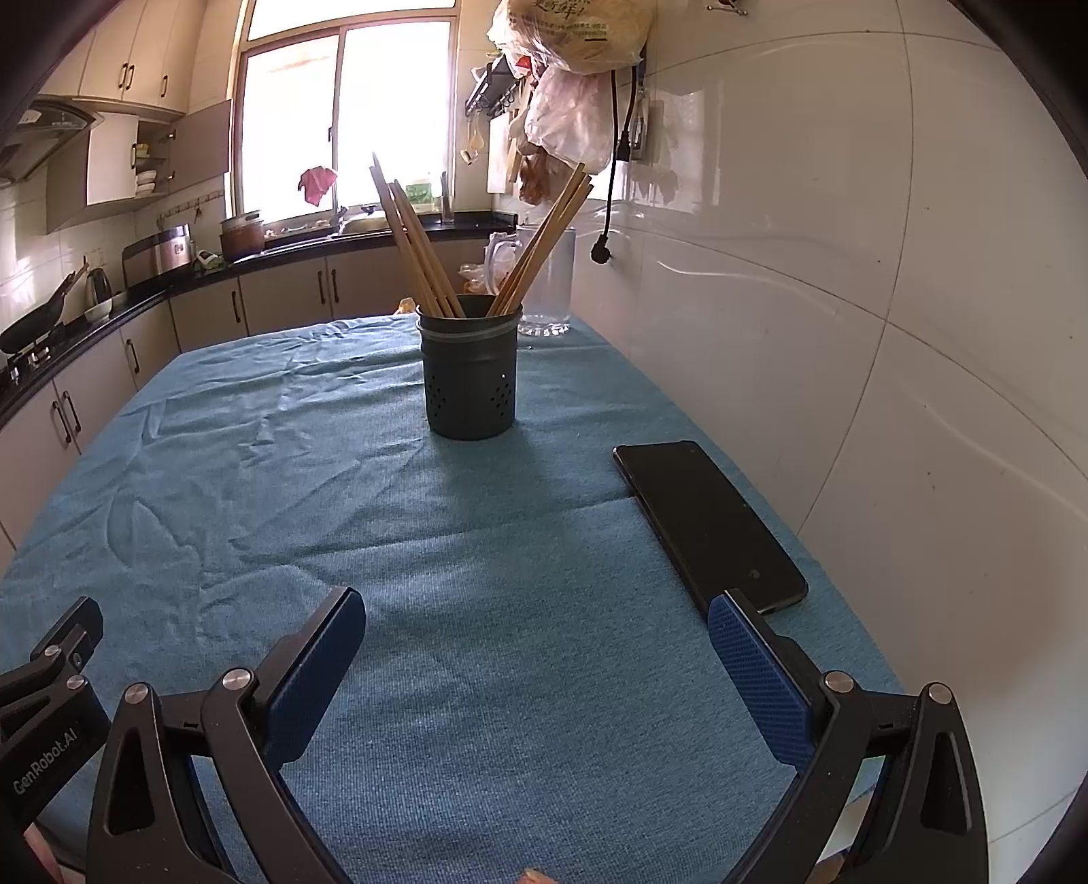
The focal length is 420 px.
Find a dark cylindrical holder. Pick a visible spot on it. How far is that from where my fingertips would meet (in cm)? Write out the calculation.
Where the fingertips would meet: pixel (539, 586), depth ~ 12.9 cm
Dark cylindrical holder: pixel (470, 357), depth ~ 28.5 cm
Ahead = object depth - fingertip depth = 28.5 - 12.9 = 15.6 cm
Right of the fingertips ~ -4.7 cm
Down from the fingertips ~ -11.7 cm
Total distance = sqrt(ahead**2 + right**2 + down**2) = sqrt(15.6**2 + (-4.7)**2 + (-11.7)**2) = 20.1 cm
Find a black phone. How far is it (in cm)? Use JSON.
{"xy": [719, 547], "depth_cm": 23.1}
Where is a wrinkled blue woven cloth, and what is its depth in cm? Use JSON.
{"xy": [538, 701], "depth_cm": 16.3}
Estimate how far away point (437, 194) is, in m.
1.639
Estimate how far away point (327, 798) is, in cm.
11.3
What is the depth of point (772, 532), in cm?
25.3
